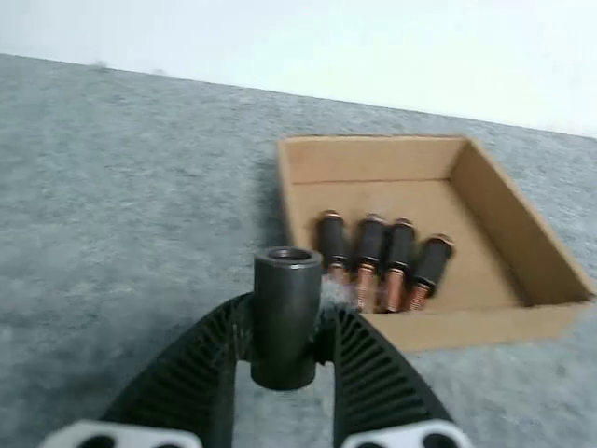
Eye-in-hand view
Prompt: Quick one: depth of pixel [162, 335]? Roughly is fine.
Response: Measured from the camera, pixel [162, 335] is 0.22 m away.

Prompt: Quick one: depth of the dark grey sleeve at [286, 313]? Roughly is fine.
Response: Measured from the camera, the dark grey sleeve at [286, 313] is 0.10 m away.

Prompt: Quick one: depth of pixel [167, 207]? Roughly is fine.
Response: Measured from the camera, pixel [167, 207] is 0.30 m away.

